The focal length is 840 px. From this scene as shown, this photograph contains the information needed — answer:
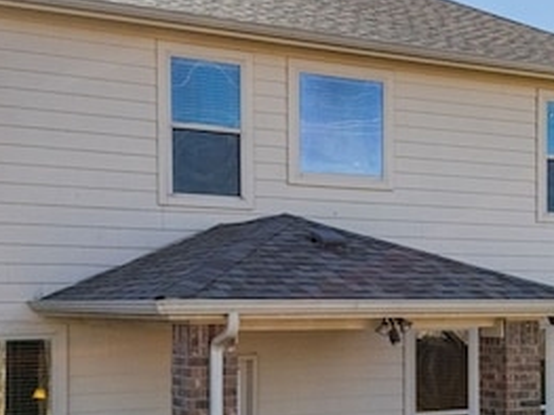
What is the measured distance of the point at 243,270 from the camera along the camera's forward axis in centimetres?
618

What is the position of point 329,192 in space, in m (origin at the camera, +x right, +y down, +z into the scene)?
(0.57, -0.14, 9.05)

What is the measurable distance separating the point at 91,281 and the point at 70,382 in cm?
96

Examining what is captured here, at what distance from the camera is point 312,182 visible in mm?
8954

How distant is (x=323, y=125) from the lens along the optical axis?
9.13 m

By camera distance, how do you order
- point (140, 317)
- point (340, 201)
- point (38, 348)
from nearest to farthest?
point (140, 317), point (38, 348), point (340, 201)

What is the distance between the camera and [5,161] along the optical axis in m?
7.62

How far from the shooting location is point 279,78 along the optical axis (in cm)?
889

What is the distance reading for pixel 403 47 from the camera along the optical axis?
9.19m

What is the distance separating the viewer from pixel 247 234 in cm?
764

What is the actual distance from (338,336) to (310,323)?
116 inches

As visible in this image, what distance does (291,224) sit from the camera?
319 inches

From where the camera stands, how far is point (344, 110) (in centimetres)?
926

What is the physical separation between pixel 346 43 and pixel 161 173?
237cm

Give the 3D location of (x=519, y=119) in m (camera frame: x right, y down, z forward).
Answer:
(2.91, -1.05, 10.18)

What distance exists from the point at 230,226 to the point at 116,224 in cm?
109

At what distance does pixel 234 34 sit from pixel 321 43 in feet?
3.01

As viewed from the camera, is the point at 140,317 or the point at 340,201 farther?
the point at 340,201

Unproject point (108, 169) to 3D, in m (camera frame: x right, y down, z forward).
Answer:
(-1.58, -0.34, 8.03)

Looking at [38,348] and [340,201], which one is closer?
[38,348]

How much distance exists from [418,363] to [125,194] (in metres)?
3.84

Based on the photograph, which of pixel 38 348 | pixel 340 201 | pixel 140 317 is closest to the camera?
pixel 140 317
